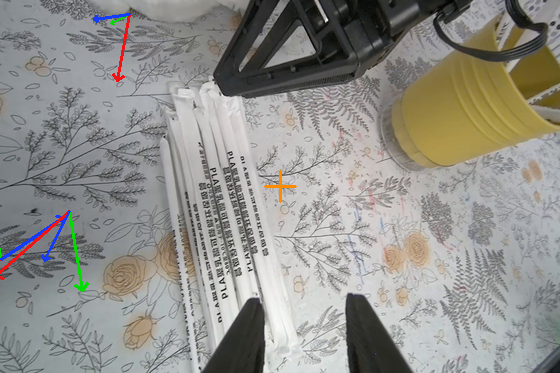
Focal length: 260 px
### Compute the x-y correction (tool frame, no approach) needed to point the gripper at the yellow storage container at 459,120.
15.0 centimetres to the right and 0.8 centimetres up

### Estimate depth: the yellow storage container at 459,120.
~24.8 centimetres

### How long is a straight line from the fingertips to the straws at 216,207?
~15.2 centimetres

